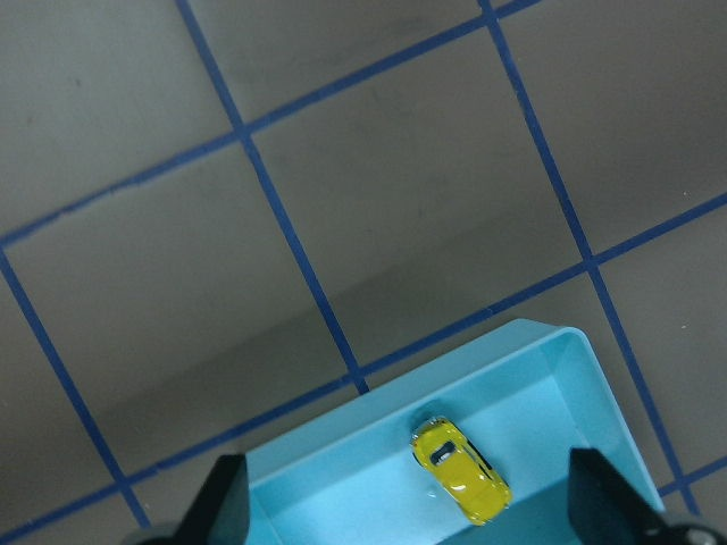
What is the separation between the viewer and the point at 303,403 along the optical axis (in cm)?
48.3

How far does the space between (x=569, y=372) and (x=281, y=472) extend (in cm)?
24.9

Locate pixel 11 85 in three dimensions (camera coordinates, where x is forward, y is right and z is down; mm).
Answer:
(452, -310, -159)

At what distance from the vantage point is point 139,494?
488 mm

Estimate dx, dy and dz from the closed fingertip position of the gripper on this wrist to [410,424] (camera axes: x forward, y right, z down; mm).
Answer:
(326, 26, 83)

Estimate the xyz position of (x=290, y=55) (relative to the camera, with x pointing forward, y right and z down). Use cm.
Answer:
(45.7, -7.0, -18.6)

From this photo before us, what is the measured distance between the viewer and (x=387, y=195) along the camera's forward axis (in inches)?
18.52

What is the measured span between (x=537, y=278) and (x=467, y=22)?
23.6 centimetres

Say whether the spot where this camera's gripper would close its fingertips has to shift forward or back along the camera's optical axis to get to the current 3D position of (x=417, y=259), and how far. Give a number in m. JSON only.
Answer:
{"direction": "forward", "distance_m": 0.317}

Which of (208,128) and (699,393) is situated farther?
(699,393)

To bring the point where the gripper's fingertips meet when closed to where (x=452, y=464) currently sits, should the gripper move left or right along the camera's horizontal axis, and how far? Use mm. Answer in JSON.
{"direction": "right", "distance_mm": 60}

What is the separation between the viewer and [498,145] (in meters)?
0.47

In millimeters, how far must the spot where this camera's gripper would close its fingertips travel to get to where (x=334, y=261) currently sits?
325

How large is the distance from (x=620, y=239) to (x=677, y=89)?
0.14 meters

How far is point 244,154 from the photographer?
463 mm

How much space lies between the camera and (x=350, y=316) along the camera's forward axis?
479 millimetres

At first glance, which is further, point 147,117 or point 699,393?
point 699,393

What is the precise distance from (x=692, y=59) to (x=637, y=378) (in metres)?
0.29

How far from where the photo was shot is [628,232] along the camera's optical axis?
0.48 meters

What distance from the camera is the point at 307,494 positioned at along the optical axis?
48.7cm

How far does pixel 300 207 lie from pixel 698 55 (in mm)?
382

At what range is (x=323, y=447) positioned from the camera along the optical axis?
38.9cm

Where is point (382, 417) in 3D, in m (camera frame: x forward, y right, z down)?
(0.390, 0.009, 0.110)

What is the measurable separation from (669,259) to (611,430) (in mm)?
175

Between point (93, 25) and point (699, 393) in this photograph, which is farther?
point (699, 393)
